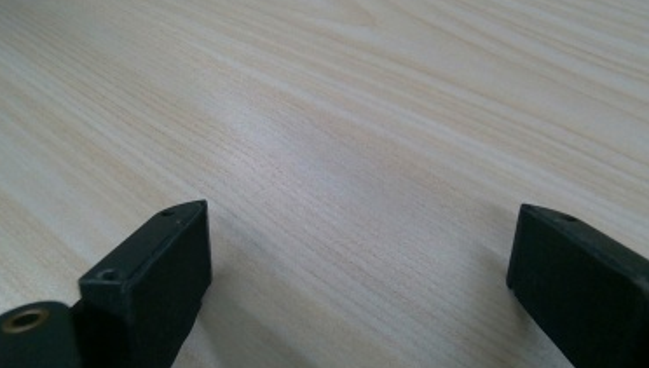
How far away from the viewer does the point at (x=478, y=283) sit?
Answer: Around 10.4cm
Judging from the image, how far is the point at (x=351, y=42) from the point at (x=444, y=171)?
Answer: Around 6.5cm
Estimate how far from the lens the point at (x=594, y=4) is.
Answer: Around 16.2cm
Give the 3D distance separating the point at (x=424, y=110) and the point at (x=478, y=283).
Answer: Around 6.1cm
What distance separates the point at (x=522, y=347) from the camera?
Answer: Around 9.5cm
Does the point at (x=173, y=182) lie beyond 20cm of the camera?
Answer: No
Need to know the nearer one: the point at (x=444, y=171) or the point at (x=351, y=42).
Answer: The point at (x=444, y=171)
